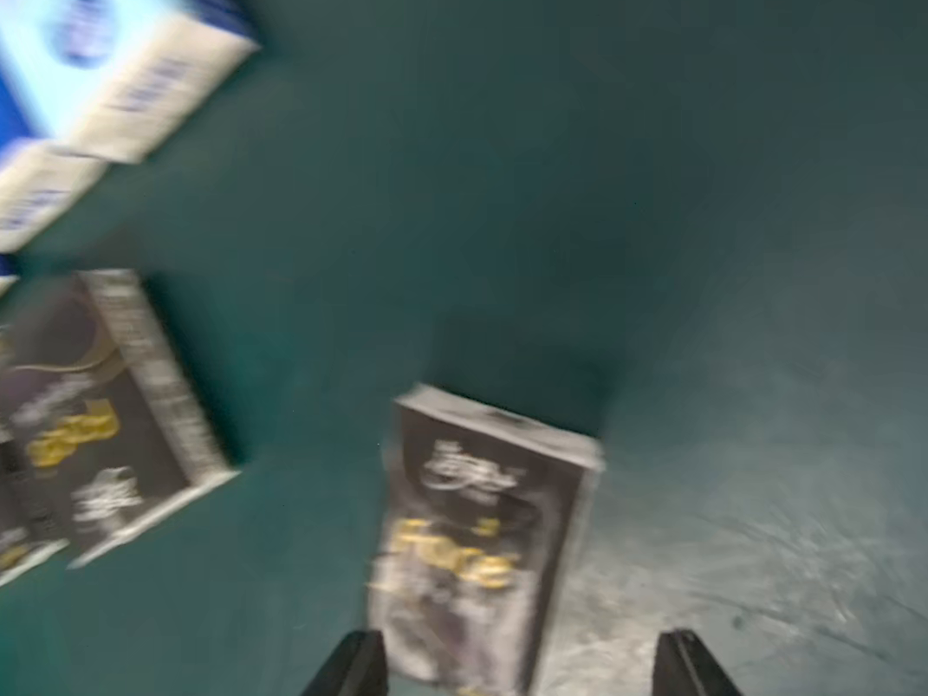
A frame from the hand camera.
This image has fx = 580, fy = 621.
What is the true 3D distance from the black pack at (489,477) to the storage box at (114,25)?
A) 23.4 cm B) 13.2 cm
B)
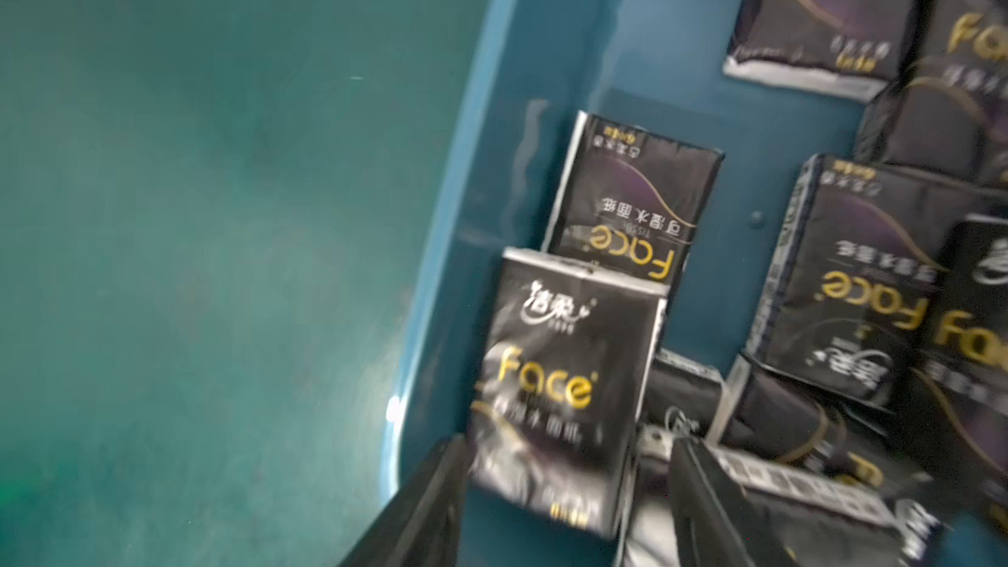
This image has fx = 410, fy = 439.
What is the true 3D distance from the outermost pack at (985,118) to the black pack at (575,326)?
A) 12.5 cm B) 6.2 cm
A)
